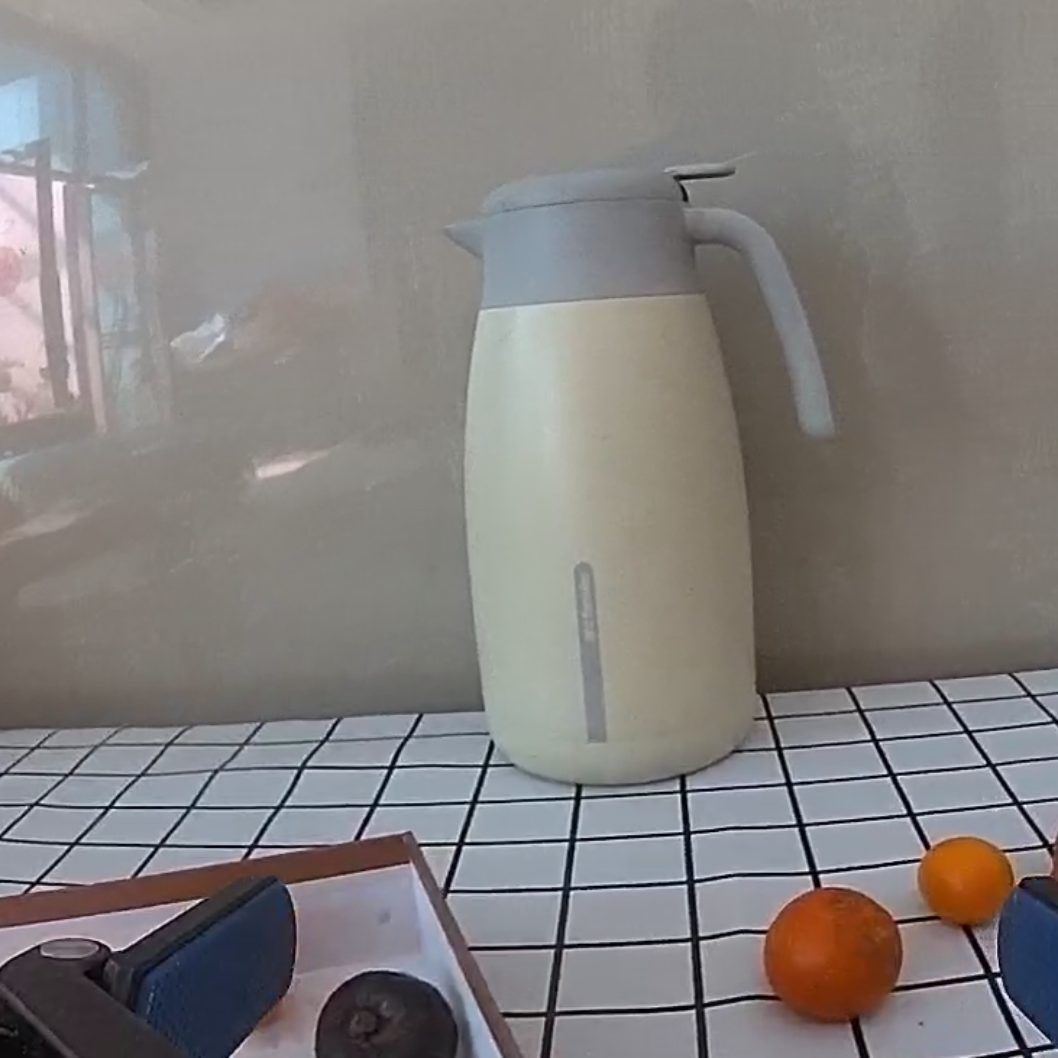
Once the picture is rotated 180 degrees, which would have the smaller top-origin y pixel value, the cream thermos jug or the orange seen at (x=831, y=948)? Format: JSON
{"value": "the orange"}
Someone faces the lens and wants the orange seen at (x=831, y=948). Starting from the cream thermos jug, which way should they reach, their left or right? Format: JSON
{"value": "left"}
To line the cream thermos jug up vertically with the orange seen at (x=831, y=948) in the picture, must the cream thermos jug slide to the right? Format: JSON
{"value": "yes"}
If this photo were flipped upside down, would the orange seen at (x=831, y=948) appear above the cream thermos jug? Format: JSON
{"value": "yes"}
